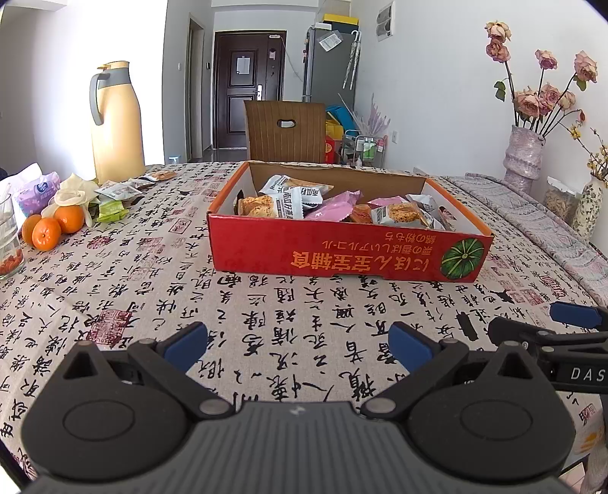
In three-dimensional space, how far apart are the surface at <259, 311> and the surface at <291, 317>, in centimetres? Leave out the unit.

3

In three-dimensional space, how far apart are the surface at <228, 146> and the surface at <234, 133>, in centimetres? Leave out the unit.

24

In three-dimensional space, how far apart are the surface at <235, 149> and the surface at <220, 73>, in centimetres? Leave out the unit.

138

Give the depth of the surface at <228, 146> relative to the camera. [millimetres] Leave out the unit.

4444

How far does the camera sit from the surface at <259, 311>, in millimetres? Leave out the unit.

256

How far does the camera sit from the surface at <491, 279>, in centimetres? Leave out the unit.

32

